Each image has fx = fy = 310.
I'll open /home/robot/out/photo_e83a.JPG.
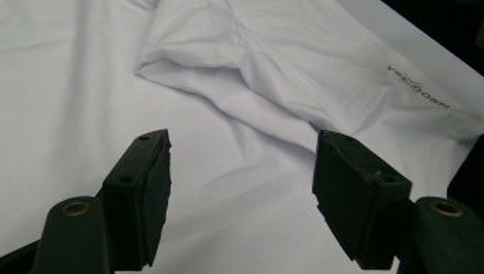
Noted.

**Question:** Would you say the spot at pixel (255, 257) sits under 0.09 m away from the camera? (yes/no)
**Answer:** No

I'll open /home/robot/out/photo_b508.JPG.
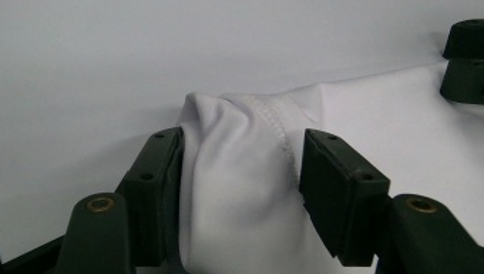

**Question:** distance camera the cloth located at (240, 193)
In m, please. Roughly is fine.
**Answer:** 0.09 m

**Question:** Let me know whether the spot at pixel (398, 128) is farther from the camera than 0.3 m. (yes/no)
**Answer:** No

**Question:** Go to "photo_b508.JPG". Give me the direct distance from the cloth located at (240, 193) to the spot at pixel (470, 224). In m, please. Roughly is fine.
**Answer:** 0.13 m

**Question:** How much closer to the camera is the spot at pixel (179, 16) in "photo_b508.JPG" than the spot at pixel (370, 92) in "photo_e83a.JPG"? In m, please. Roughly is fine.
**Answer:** 0.14 m

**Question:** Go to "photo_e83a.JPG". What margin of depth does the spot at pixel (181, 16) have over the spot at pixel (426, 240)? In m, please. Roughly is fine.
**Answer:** 0.14 m

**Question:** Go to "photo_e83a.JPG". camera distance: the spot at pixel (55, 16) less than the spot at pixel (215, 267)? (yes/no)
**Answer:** No

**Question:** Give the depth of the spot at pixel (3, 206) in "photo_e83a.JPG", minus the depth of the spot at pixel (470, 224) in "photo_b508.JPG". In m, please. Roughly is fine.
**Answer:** -0.03 m

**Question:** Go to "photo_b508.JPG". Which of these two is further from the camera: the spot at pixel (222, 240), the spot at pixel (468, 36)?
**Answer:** The spot at pixel (468, 36)

